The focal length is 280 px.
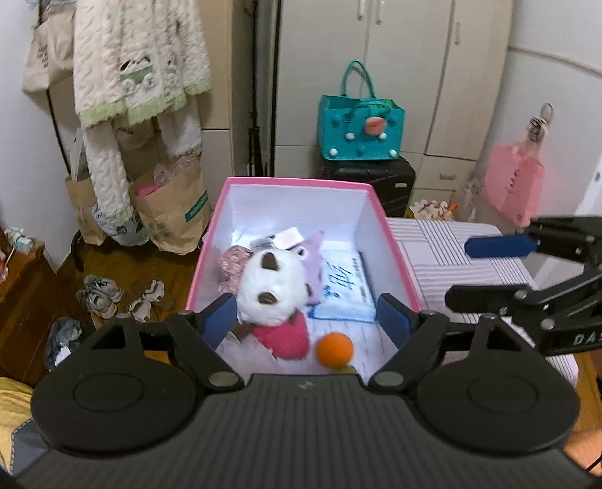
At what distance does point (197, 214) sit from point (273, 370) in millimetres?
942

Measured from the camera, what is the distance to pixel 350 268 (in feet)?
1.27

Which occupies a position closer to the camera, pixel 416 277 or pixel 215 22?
pixel 416 277

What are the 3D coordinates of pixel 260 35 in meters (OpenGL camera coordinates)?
(-0.185, 0.844, -0.980)

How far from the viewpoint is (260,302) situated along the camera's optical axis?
0.26 metres

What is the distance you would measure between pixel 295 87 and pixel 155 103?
1.669ft

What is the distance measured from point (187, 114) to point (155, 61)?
367 mm

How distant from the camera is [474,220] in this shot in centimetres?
123.9

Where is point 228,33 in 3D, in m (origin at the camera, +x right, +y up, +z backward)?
(-0.290, 0.770, -0.862)

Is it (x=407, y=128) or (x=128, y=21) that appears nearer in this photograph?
(x=128, y=21)

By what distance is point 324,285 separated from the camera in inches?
13.64

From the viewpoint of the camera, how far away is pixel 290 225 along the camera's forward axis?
0.43 meters

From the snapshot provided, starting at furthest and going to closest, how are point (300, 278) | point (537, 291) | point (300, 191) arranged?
point (300, 191) → point (300, 278) → point (537, 291)

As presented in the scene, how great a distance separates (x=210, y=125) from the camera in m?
1.12

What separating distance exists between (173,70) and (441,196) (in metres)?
1.36

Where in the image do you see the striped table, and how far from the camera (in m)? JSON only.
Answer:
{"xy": [452, 260], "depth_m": 0.444}

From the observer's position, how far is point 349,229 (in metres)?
0.44

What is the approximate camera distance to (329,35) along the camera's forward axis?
0.82m
